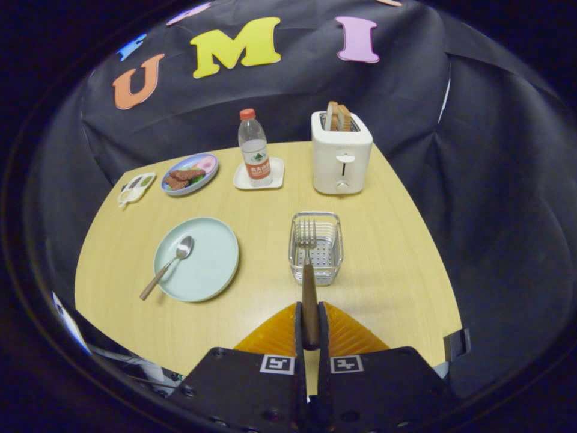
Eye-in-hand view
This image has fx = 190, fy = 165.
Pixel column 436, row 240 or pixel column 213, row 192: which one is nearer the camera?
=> pixel column 213, row 192
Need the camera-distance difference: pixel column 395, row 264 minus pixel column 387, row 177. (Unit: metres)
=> -0.171 meters
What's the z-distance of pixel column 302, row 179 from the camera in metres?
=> 0.504 meters
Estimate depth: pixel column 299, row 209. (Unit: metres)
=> 0.433 meters
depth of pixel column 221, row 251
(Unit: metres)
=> 0.364 meters
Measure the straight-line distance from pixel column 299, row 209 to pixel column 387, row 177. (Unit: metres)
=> 0.279 meters
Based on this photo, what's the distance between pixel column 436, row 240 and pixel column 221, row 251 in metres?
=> 0.926 meters
